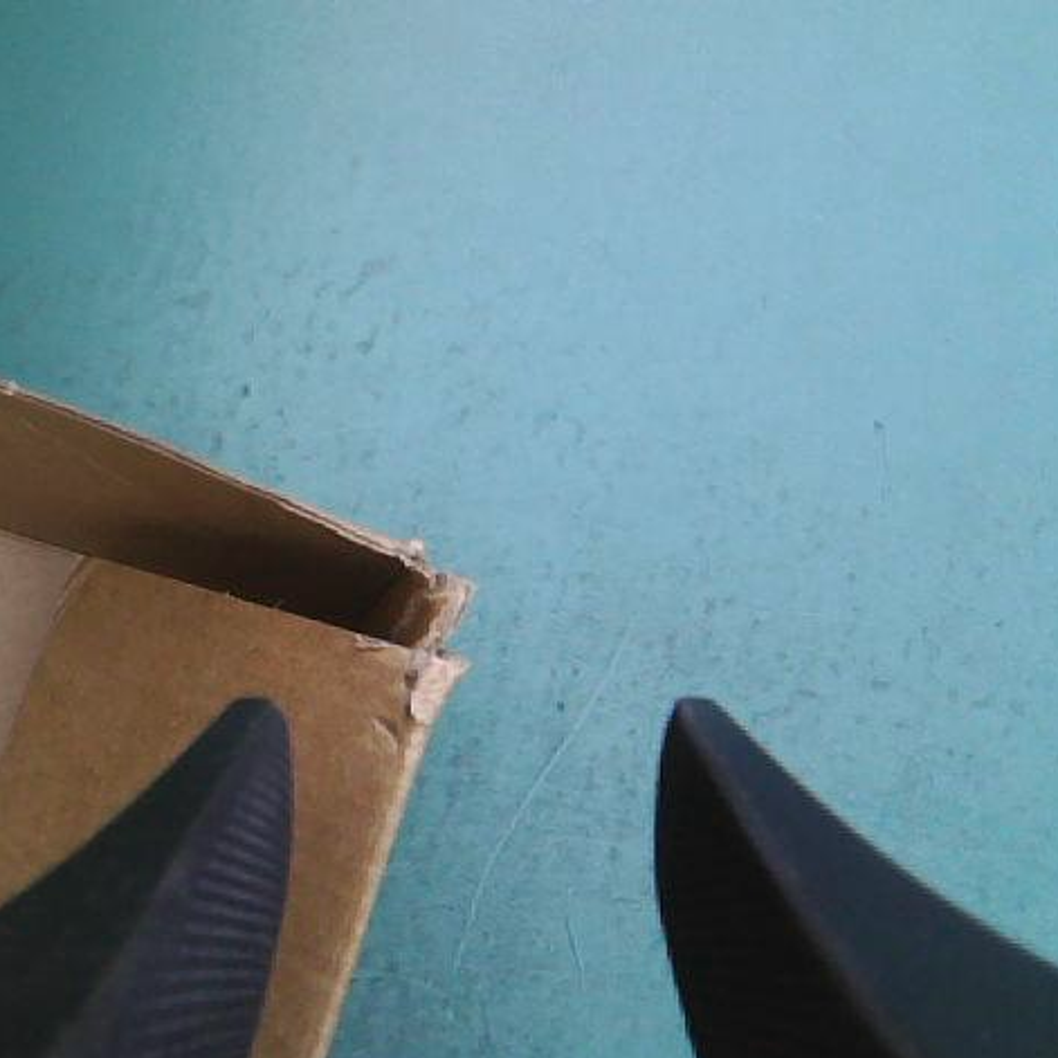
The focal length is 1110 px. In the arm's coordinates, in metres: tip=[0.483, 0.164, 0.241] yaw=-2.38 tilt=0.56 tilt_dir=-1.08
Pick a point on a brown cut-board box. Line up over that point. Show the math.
Brown cut-board box: pixel (7, 600)
Spot straight below the gripper: (415, 752)
Offset right in the image ≈ -0.082 m
Offset up in the image ≈ 0.027 m
Image right, in the arm's axes = (cos(yaw), sin(yaw)) = (cos(-2.38), sin(-2.38)) = (-0.724, -0.690)
Image up, in the arm's axes = (-sin(yaw), cos(yaw)) = (0.690, -0.724)
Move = offset right * image right + offset up * image up = -0.082 * (-0.724, -0.690) + 0.027 * (0.690, -0.724) = (0.078, 0.037) m
Goal = tip + move = (0.483, 0.164) + (0.078, 0.037) = (0.561, 0.201) m
Length of the move = sqrt(0.078^2 + 0.037^2) = 0.086 m
Lined up already (within 0.02 m)? 0.086 >= 0.02, so no
